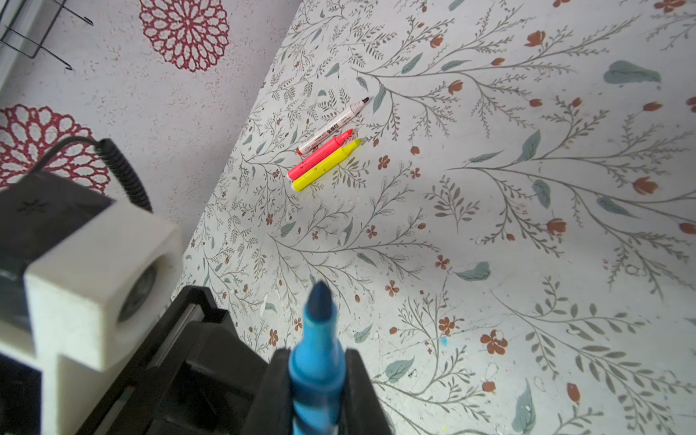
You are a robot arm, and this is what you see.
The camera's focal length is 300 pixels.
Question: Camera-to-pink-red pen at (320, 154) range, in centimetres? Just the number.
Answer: 40.8

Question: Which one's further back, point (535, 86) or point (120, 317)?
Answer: point (535, 86)

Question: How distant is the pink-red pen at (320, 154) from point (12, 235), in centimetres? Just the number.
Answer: 35.9

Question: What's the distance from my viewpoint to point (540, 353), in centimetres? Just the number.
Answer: 22.5

